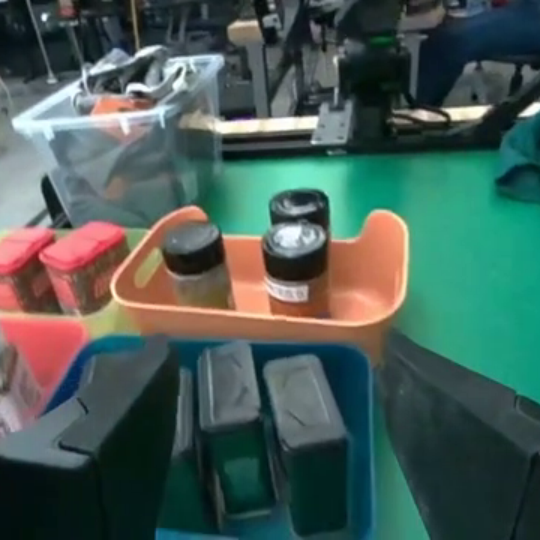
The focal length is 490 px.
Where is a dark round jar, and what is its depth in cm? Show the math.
Location: (294, 240)
Edge pixels: (266, 270), (328, 268)
Size in the image = √((328 - 266)² + (270 - 268)²) = 62 px
Real size ≈ 4.0 cm
Distance = focal length × real size / size in the image = 490 × 4.0 / 62 = 31.6 cm
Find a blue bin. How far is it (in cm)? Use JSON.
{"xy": [344, 360], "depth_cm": 28.8}
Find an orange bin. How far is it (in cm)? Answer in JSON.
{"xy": [368, 257], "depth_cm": 40.1}
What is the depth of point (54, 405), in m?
0.290
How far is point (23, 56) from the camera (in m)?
4.896
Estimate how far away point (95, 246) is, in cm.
40.1
